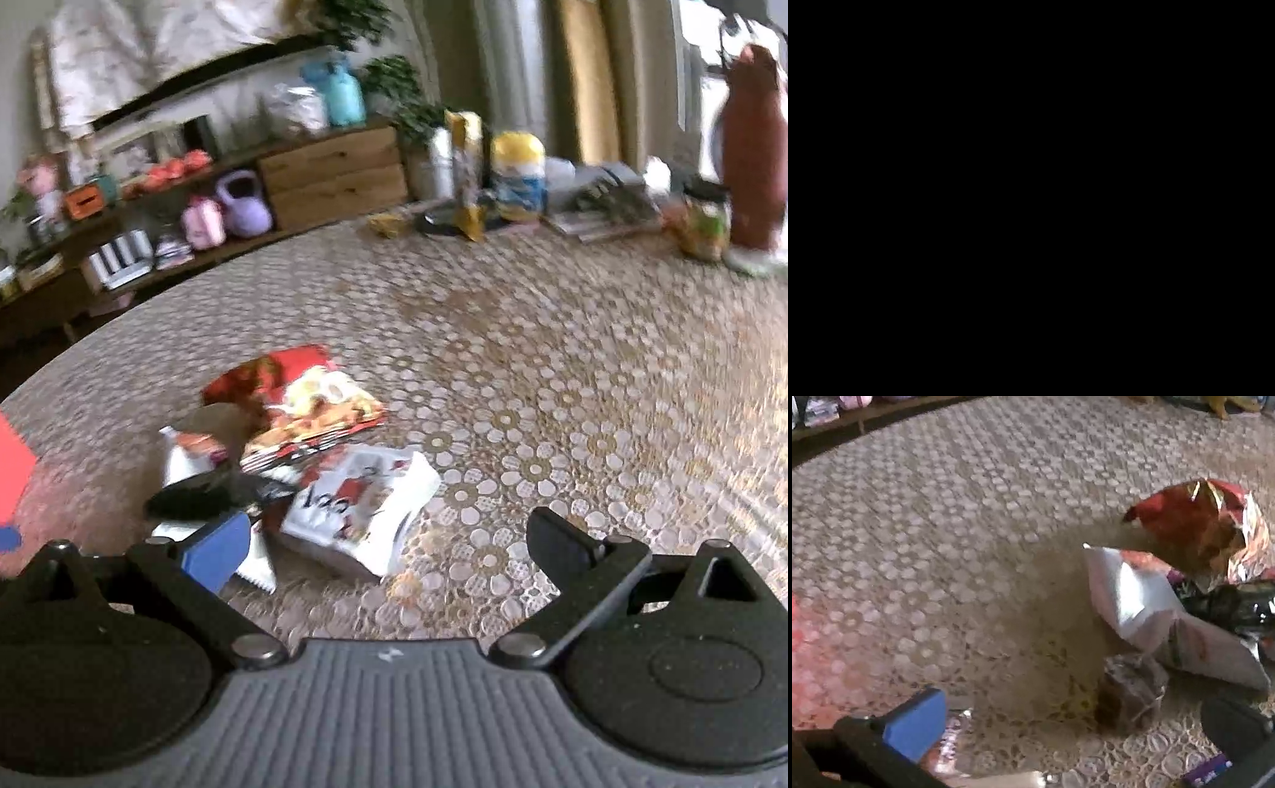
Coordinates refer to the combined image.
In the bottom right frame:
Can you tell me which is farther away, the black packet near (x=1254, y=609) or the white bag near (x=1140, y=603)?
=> The white bag.
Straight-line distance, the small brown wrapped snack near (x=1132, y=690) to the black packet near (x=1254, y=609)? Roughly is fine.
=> About 7 centimetres.
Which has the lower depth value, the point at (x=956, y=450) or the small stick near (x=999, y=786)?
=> The small stick near (x=999, y=786).
